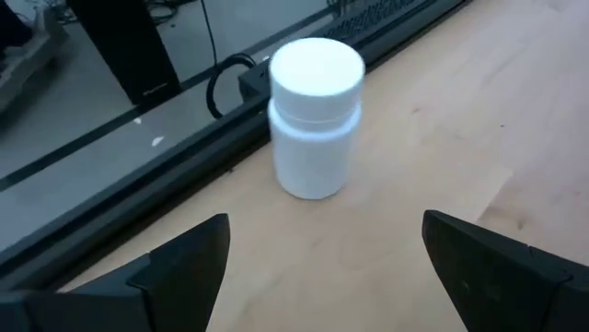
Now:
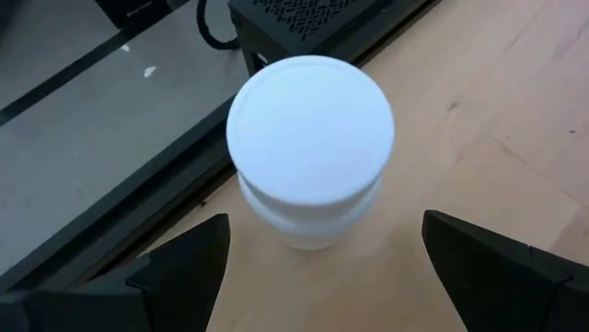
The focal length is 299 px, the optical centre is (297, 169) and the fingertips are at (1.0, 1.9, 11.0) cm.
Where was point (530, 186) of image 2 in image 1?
[475, 159]
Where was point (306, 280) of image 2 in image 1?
[304, 220]
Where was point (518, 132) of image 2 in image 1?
[464, 126]
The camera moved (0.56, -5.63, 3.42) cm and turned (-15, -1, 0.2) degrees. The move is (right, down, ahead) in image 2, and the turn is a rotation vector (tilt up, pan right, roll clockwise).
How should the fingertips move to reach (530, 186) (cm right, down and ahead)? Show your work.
In image 1: (475, 159)
Lens distortion: small
With the camera's turn undone = (475, 159) rotated by (15, 1, -0.2) degrees = (490, 77)
Shift in y = 77 - 186 = -109 px
Pixels from centre = 77 - 169 = -92 px
Depth = (focal length · move down - pixels from centre · move ahead) / shift = (299 · (-5.63) - (-92) · 3.42) / (-109) = (-1683.37 - (-314.64)) / (-109) = -1368.73 / (-109) = 12.6 cm
Right of the camera ≈ 10.0 cm
Down from the camera ≈ 0.7 cm
Offset = (right, down, depth) - fingertips = (10.0, 0.7, 12.6) - (1.0, 1.9, 11.0) = (9.0, -1.2, 1.6) cm
Between the fingers? no
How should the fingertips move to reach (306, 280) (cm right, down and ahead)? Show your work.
In image 1: (304, 220)
Lens distortion: small
With the camera's turn undone = (304, 220) rotated by (15, 1, -0.2) degrees = (309, 141)
Shift in y = 141 - 280 = -139 px
Pixels from centre = 141 - 169 = -28 px
Depth = (focal length · move down - pixels from centre · move ahead) / shift = (299 · (-5.63) - (-28) · 3.42) / (-139) = (-1683.37 - (-95.76)) / (-139) = -1587.61 / (-139) = 11.4 cm
Right of the camera = (x - centre x) · depth / focal length = (306 - 297) · 11.4 / 299 = 0.3 cm
Down from the camera = (y - centre y) · depth / focal length = (280 - 169) · 11.4 / 299 = 4.2 cm
Offset = (right, down, depth) - fingertips = (0.3, 4.2, 11.4) - (1.0, 1.9, 11.0) = (-0.7, 2.3, 0.4) cm
Between the fingers? no
